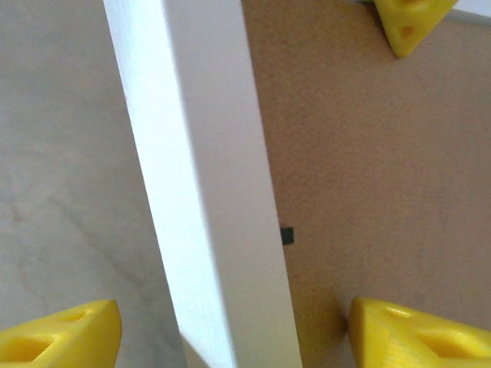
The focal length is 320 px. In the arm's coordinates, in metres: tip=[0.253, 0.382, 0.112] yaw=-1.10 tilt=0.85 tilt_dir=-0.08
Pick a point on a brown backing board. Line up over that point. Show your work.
Brown backing board: at (353, 146)
Going straight down, the gripper lands at: (143, 296)
Error right in the picture ≈ 0.035 m
Error up in the picture ≈ 0.052 m
Picture right, in the arm's axes = (cos(yaw), sin(yaw)) = (cos(-1.10), sin(-1.10)) = (0.454, -0.891)
Picture up, in the arm's axes = (-sin(yaw), cos(yaw)) = (0.891, 0.454)
Move = error right * picture right + error up * picture up = 0.035 * (0.454, -0.891) + 0.052 * (0.891, 0.454) = (0.062, -0.008) m
New position = tip + move = (0.253, 0.382) + (0.062, -0.008) = (0.315, 0.374) m
Distance to move = sqrt(0.062^2 + (-0.008)^2) = 0.063 m
Lined up before moving (within 0.02 m)? 0.063 >= 0.02, so no
